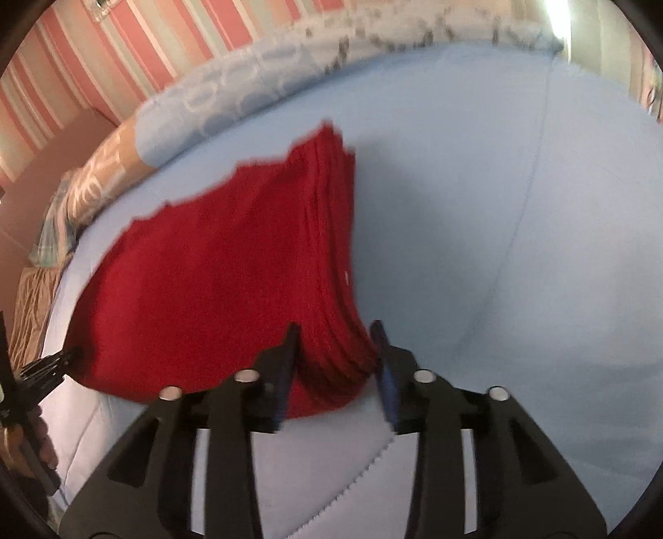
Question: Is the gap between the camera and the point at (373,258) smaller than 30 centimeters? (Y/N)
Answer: Y

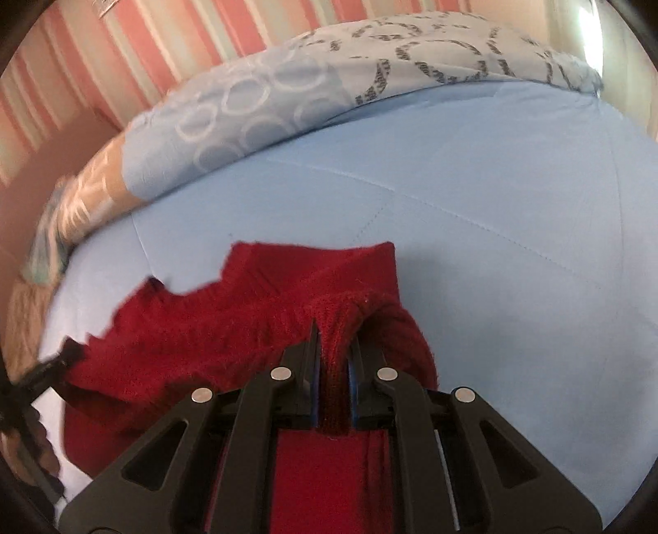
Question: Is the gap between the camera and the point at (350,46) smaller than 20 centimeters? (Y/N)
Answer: N

